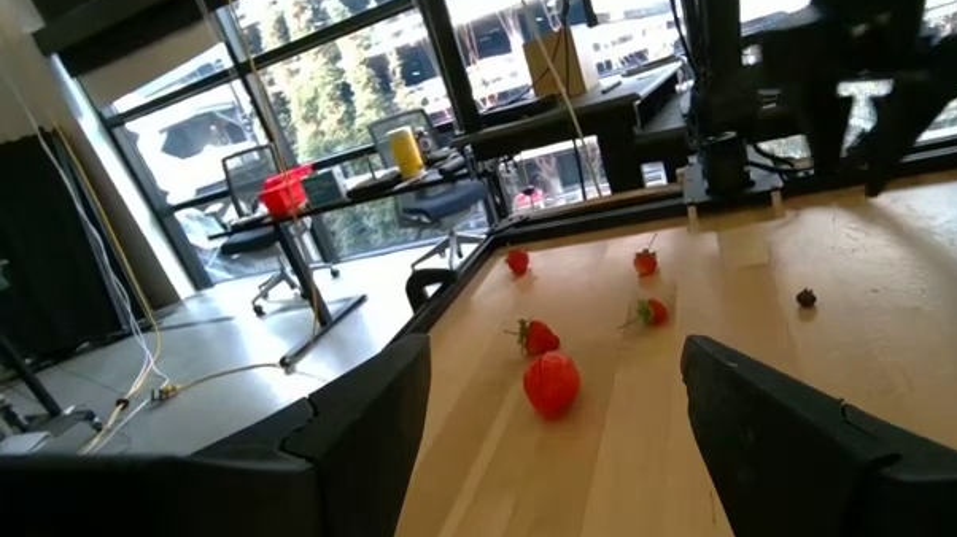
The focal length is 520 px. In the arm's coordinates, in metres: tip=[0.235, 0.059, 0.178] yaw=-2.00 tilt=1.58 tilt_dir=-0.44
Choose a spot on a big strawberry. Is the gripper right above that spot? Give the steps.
Big strawberry: pixel (552, 375)
Where the gripper would land: below the image
Gap right in the image ≈ -0.023 m
Gap up in the image ≈ 0.256 m
Image right, in the arm's axes = (cos(yaw), sin(yaw)) = (cos(-2.00), sin(-2.00)) = (-0.416, -0.909)
Image up, in the arm's axes = (-sin(yaw), cos(yaw)) = (0.909, -0.416)
Move = gap right × image right + gap up × image up = -0.023 × (-0.416, -0.909) + 0.256 × (0.909, -0.416) = (0.242, -0.086) m
Target = tip + move = (0.235, 0.059) + (0.242, -0.086) = (0.477, -0.027) m
Distance to move = √(0.242² + (-0.086)²) = 0.257 m
Lined up (within 0.02 m)? 0.257 ≥ 0.02, so no
